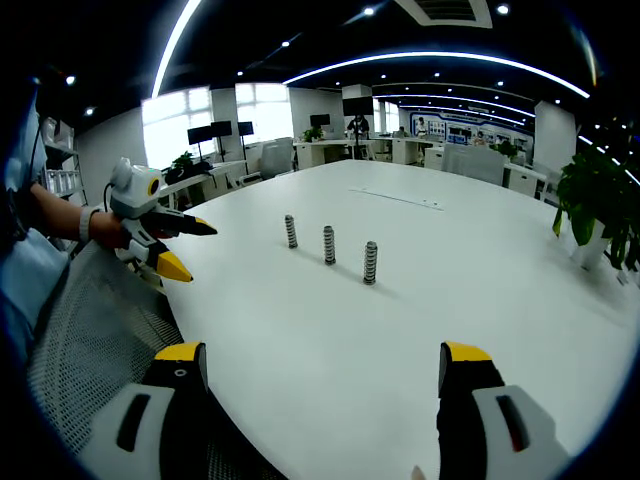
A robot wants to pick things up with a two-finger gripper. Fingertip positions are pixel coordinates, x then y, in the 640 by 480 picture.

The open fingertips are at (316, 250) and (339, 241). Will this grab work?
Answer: Yes

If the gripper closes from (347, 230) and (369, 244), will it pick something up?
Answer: No

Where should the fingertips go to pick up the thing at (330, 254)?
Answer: [[315, 245], [344, 246]]

